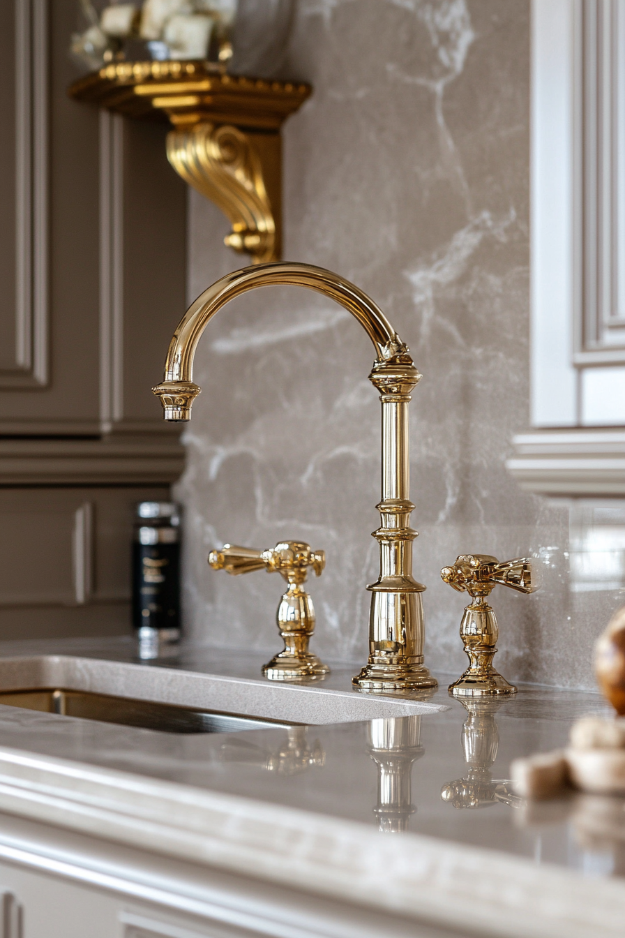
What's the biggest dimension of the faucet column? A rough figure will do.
0.2 meters.

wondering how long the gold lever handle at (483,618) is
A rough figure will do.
0.1 meters.

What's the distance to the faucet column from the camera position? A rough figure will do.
1.3 meters.

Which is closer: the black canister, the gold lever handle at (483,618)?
The gold lever handle.

